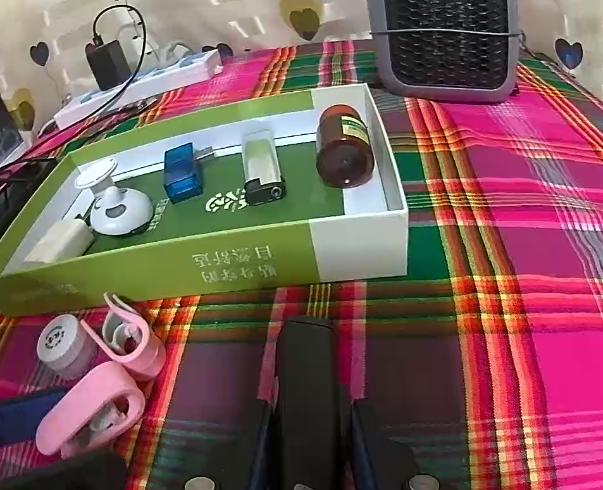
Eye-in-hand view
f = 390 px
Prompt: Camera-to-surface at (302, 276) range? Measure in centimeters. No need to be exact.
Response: roughly 16cm

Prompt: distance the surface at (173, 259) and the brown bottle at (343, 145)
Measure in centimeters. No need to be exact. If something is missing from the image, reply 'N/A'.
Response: roughly 10cm

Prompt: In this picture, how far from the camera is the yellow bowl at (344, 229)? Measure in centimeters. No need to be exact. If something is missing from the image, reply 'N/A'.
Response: N/A

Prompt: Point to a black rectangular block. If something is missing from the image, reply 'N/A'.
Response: (305, 414)

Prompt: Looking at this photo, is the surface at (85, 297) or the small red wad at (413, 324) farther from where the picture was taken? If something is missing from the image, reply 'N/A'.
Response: N/A

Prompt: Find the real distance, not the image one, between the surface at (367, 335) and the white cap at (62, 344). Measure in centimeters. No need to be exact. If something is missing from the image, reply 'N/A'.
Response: roughly 13cm

